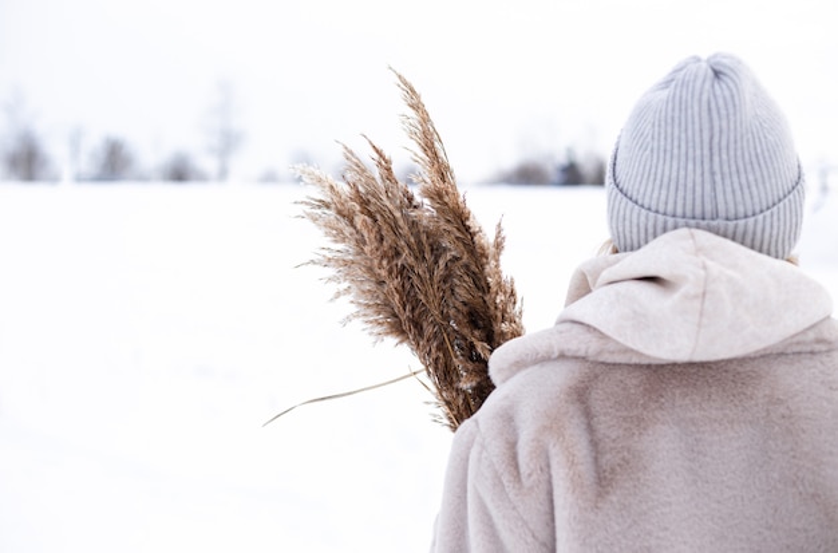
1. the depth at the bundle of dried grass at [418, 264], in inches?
61.8 inches.
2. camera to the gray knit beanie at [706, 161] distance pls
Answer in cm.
125.4 centimeters.
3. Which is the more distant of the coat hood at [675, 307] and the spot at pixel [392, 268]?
The spot at pixel [392, 268].
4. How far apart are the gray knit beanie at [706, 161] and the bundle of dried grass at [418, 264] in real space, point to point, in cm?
45.8 centimeters.
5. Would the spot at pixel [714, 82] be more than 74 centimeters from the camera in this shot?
Yes.
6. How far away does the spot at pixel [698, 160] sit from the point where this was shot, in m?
1.254 meters.
